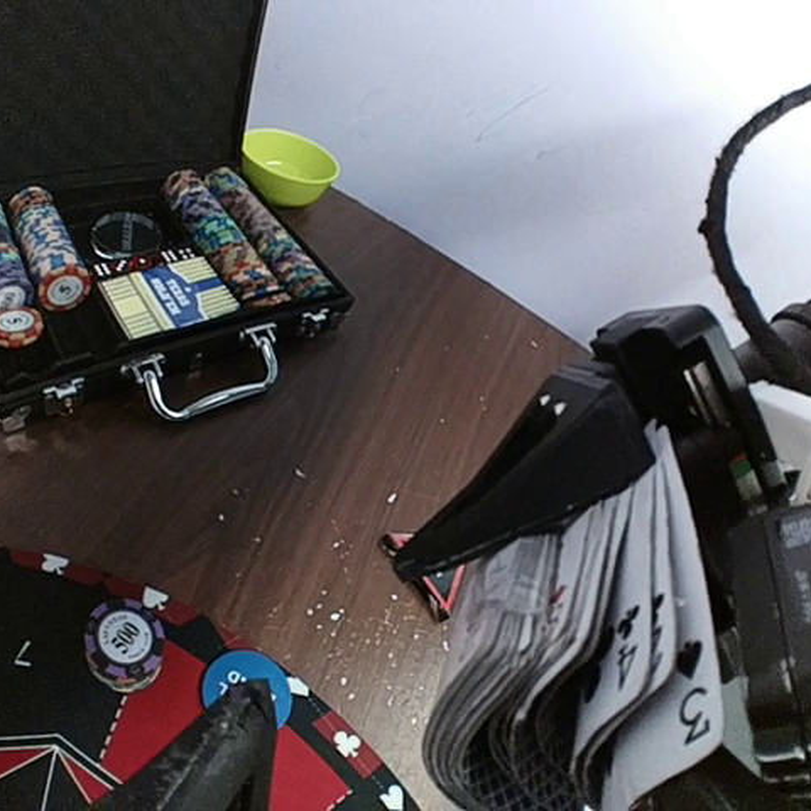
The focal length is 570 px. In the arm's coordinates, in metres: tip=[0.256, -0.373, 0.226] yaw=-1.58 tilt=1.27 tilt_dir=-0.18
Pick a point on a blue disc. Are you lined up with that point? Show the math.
Blue disc: pixel (240, 666)
Going straight down, the gripper lands at: (447, 712)
Gap right in the picture ~ -0.016 m
Gap up in the picture ~ 0.071 m
Picture right, in the arm's axes = (cos(yaw), sin(yaw)) = (cos(-1.58), sin(-1.58)) = (-0.009, -1.000)
Picture up, in the arm's axes = (-sin(yaw), cos(yaw)) = (1.000, -0.009)
Move = gap right * picture right + gap up * picture up = -0.016 * (-0.009, -1.000) + 0.071 * (1.000, -0.009) = (0.071, 0.015) m
Goal = tip + move = (0.256, -0.373) + (0.071, 0.015) = (0.327, -0.358) m
Distance to move = sqrt(0.071**2 + 0.015**2) = 0.073 m
Lined up (within 0.02 m)? 0.073 >= 0.02, so no
